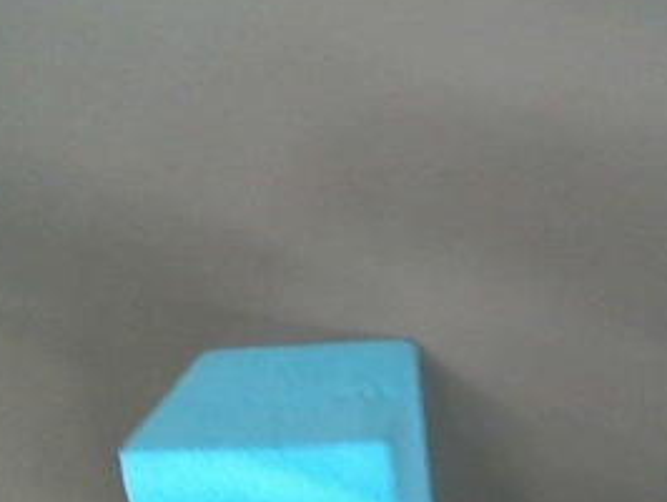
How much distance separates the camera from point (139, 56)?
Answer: Roughly 25.0 cm.
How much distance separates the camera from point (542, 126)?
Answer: Roughly 23.7 cm.
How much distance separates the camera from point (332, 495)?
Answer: Roughly 20.6 cm.
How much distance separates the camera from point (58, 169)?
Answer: Roughly 26.2 cm.
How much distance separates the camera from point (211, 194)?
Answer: Roughly 25.7 cm.
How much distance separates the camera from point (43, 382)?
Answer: Roughly 28.0 cm.
